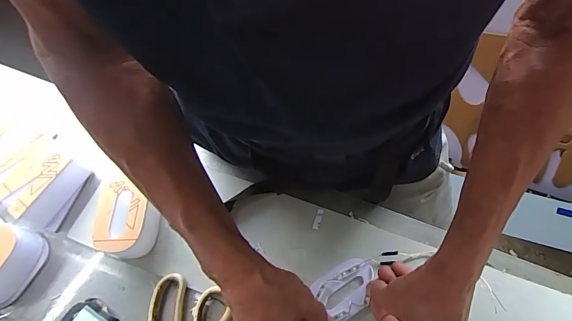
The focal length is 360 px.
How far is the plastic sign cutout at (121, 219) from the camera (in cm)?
42.0
